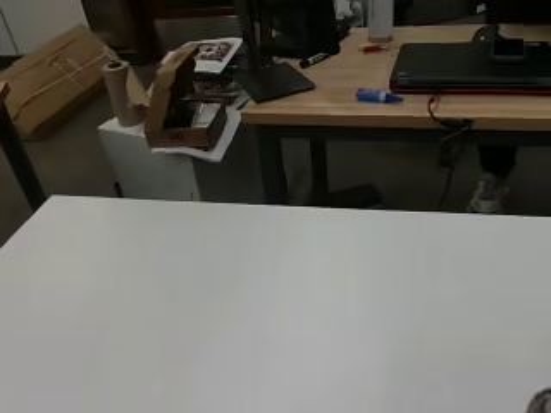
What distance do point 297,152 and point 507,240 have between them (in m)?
1.648

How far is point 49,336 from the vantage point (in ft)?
1.958

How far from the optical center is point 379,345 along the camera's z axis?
53.6 cm

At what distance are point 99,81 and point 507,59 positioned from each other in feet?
8.598

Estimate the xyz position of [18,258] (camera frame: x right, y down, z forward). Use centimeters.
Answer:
(-35.2, 7.1, 71.5)

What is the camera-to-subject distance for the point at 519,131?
3.581ft

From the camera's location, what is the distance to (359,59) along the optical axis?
1384mm

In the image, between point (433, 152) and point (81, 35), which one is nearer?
point (433, 152)

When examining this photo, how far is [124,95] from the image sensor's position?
1.609m

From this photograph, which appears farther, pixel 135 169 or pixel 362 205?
pixel 362 205

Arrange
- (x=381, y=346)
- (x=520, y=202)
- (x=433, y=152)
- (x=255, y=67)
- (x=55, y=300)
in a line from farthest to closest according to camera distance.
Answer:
1. (x=433, y=152)
2. (x=520, y=202)
3. (x=255, y=67)
4. (x=55, y=300)
5. (x=381, y=346)

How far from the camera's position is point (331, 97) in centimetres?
123.5

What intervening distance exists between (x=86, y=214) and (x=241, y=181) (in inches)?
39.88

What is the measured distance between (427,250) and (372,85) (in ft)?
2.322

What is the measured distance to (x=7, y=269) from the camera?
2.299ft

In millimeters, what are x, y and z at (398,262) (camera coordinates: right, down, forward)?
(144, 67, 626)

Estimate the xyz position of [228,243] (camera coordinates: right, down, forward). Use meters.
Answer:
(-0.066, 0.049, 0.691)

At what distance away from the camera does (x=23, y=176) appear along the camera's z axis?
1.706 meters

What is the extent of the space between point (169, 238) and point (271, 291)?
0.596 ft

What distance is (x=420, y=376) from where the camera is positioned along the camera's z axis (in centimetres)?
50.3

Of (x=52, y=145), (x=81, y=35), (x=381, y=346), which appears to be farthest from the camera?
(x=81, y=35)

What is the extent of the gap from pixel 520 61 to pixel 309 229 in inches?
30.66
